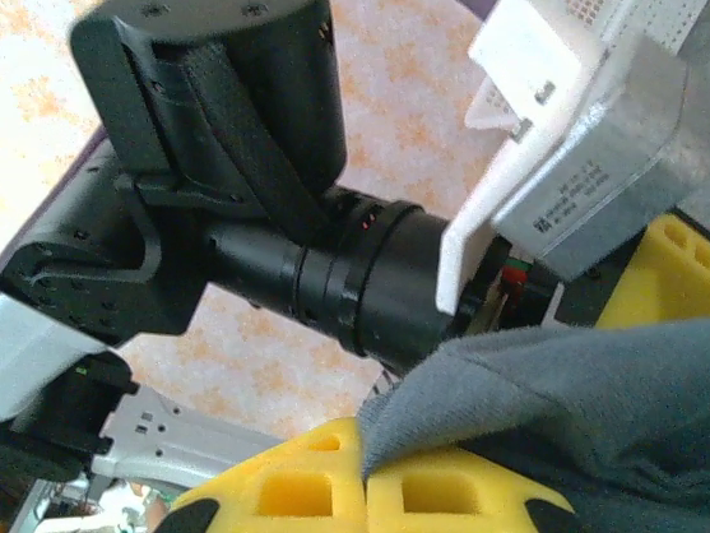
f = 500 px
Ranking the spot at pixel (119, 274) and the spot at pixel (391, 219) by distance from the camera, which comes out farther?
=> The spot at pixel (119, 274)
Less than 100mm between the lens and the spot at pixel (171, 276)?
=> No
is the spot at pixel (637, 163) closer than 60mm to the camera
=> No
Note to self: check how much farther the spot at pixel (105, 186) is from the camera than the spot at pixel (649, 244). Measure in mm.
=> Around 51mm
